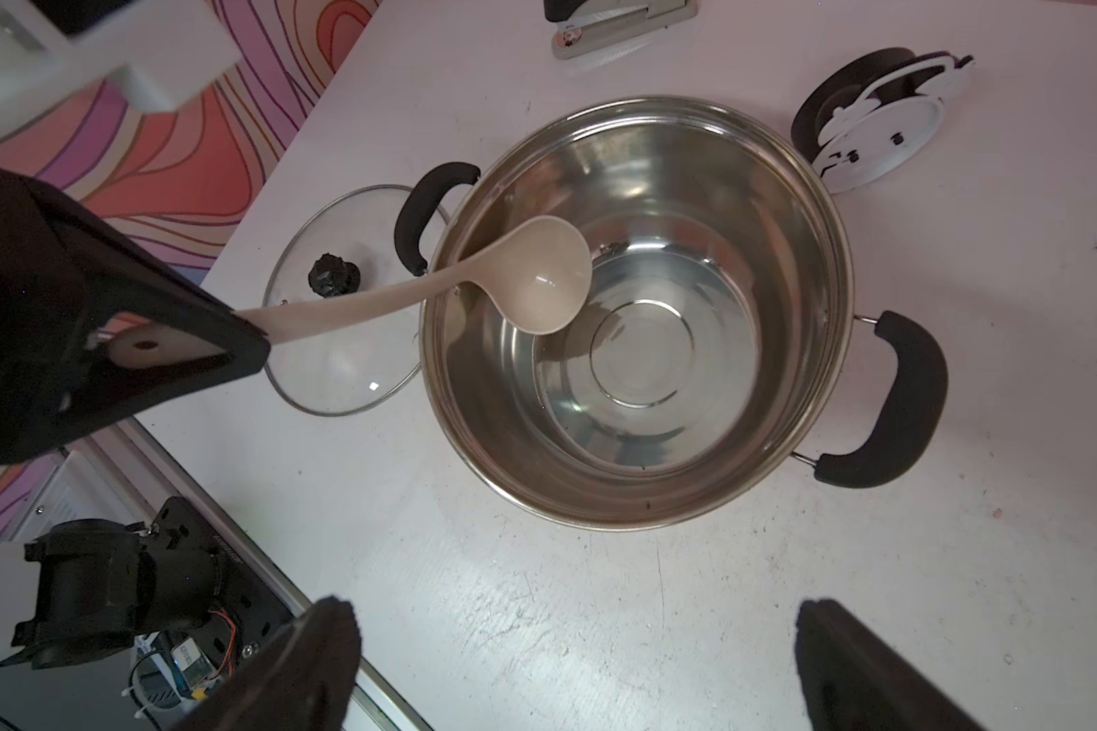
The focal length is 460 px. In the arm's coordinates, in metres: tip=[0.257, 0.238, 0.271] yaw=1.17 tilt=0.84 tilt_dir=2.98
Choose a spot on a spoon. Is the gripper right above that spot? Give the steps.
Spoon: at (543, 282)
Where the gripper would land: (678, 566)
Gap right in the image ≈ -0.087 m
Gap up in the image ≈ 0.192 m
Image right, in the arm's axes = (cos(yaw), sin(yaw)) = (cos(1.17), sin(1.17)) = (0.390, 0.921)
Image up, in the arm's axes = (-sin(yaw), cos(yaw)) = (-0.921, 0.390)
Move = gap right × image right + gap up × image up = -0.087 × (0.390, 0.921) + 0.192 × (-0.921, 0.390) = (-0.211, -0.005) m
Goal = tip + move = (0.257, 0.238) + (-0.211, -0.005) = (0.046, 0.233) m
Length of the move = √((-0.211)² + (-0.005)²) = 0.211 m
Lined up (within 0.02 m)? 0.211 ≥ 0.02, so no
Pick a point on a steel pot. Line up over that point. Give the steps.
Steel pot: at (768, 204)
Where the gripper would land: (678, 566)
Gap right in the image ≈ 0.077 m
Gap up in the image ≈ 0.210 m
Image right, in the arm's axes = (cos(yaw), sin(yaw)) = (cos(1.17), sin(1.17)) = (0.390, 0.921)
Image up, in the arm's axes = (-sin(yaw), cos(yaw)) = (-0.921, 0.390)
Move = gap right × image right + gap up × image up = 0.077 × (0.390, 0.921) + 0.210 × (-0.921, 0.390) = (-0.163, 0.153) m
Goal = tip + move = (0.257, 0.238) + (-0.163, 0.153) = (0.094, 0.391) m
Length of the move = √((-0.163)² + 0.153²) = 0.224 m
Lined up before the move (within 0.02 m)? 0.224 ≥ 0.02, so no
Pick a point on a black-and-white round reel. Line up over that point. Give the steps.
Black-and-white round reel: at (881, 119)
Where the gripper would land: (678, 566)
Gap right in the image ≈ 0.156 m
Gap up in the image ≈ 0.267 m
Image right, in the arm's axes = (cos(yaw), sin(yaw)) = (cos(1.17), sin(1.17)) = (0.390, 0.921)
Image up, in the arm's axes = (-sin(yaw), cos(yaw)) = (-0.921, 0.390)
Move = gap right × image right + gap up × image up = 0.156 × (0.390, 0.921) + 0.267 × (-0.921, 0.390) = (-0.185, 0.248) m
Goal = tip + move = (0.257, 0.238) + (-0.185, 0.248) = (0.072, 0.486) m
Length of the move = √((-0.185)² + 0.248²) = 0.309 m
Lined up before the move (within 0.02 m)? 0.309 ≥ 0.02, so no
